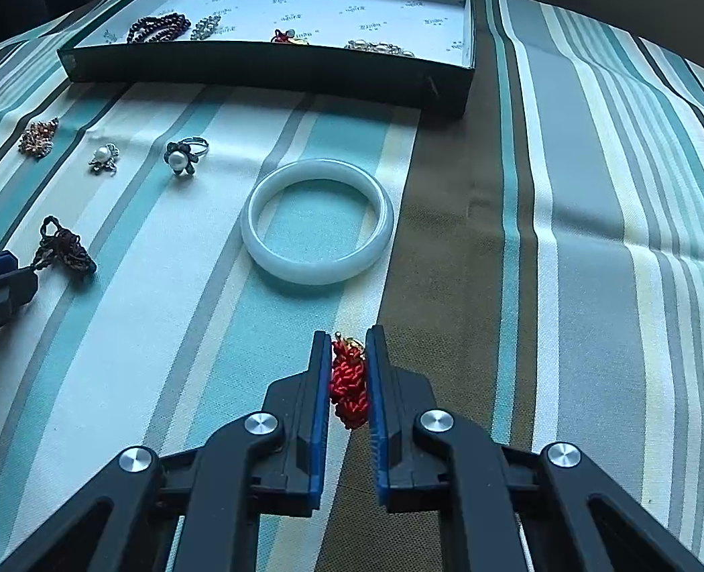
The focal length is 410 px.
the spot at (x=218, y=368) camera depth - 16 centimeters
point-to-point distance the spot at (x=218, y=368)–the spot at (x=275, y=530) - 7 centimeters
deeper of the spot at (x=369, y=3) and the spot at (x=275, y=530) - the spot at (x=369, y=3)
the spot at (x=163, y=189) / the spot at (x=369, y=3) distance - 28 centimeters
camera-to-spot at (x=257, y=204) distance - 19 centimeters
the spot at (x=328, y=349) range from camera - 12 centimeters
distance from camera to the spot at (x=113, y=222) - 19 centimeters
